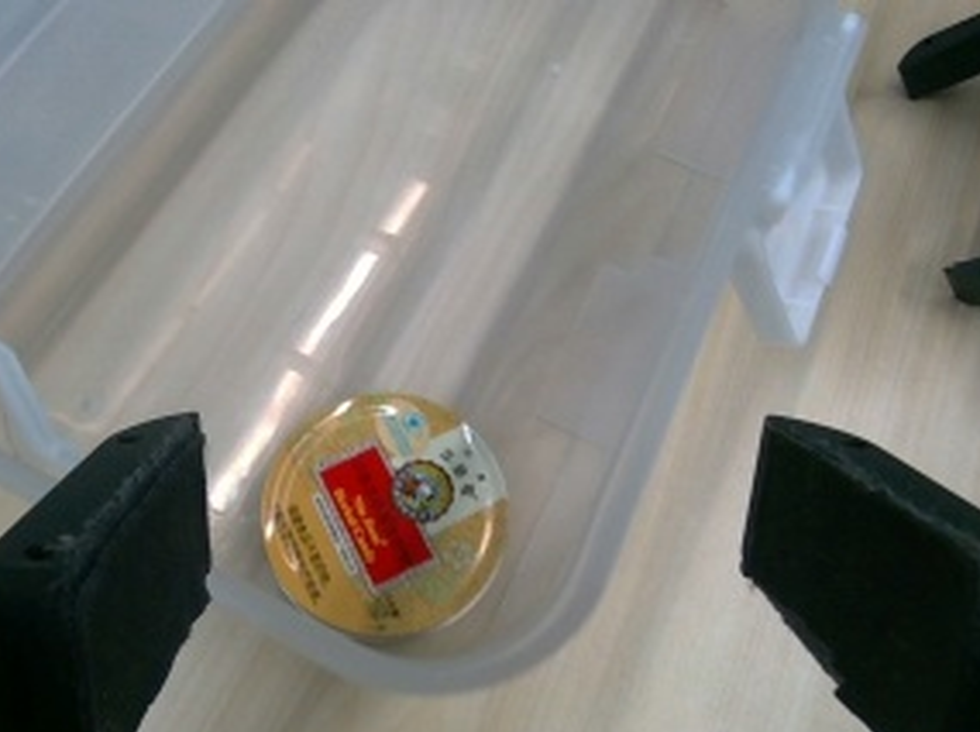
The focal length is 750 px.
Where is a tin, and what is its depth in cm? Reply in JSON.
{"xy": [383, 513], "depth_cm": 20.9}
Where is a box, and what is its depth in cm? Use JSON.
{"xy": [648, 427], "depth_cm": 25.1}
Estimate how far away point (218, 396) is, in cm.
25.2
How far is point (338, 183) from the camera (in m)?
0.283
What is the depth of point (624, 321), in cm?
26.6
